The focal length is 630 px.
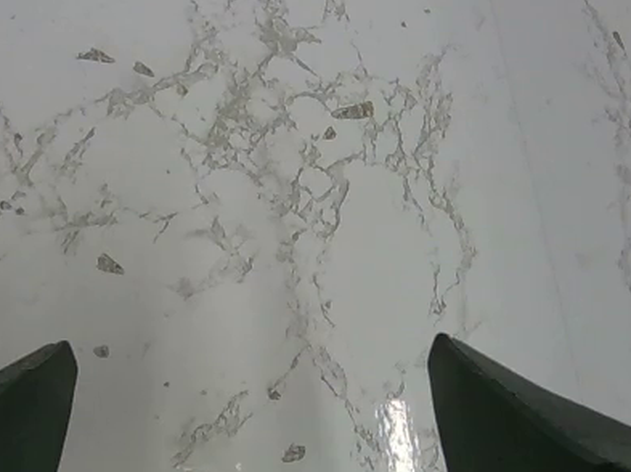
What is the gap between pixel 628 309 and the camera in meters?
0.37

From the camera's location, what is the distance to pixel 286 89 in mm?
305

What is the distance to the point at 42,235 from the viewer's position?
22.8 cm

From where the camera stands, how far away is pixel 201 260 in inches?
10.05

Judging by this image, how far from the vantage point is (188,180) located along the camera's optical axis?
0.26 m

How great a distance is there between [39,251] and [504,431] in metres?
0.18

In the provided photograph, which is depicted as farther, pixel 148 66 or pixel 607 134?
pixel 607 134

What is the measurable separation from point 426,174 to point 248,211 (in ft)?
0.34

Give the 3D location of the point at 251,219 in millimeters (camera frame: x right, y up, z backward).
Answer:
(-28, 7, -273)

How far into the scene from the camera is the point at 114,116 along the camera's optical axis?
10.14 inches

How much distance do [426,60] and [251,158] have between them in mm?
131

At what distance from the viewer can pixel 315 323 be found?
27.1cm

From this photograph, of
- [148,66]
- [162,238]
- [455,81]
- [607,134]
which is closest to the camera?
[162,238]

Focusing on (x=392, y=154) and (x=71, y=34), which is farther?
(x=392, y=154)

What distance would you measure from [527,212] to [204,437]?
0.22 metres

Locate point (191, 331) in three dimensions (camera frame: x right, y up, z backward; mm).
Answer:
(-49, -38, -243)

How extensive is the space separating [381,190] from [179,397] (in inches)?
5.60

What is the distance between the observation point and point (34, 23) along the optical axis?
254 mm

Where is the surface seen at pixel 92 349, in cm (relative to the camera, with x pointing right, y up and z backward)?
(-8.2, -4.2, -22.3)

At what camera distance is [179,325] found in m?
0.24

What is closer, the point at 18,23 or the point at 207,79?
the point at 18,23

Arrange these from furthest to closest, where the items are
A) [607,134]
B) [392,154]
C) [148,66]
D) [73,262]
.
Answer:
[607,134] > [392,154] > [148,66] > [73,262]
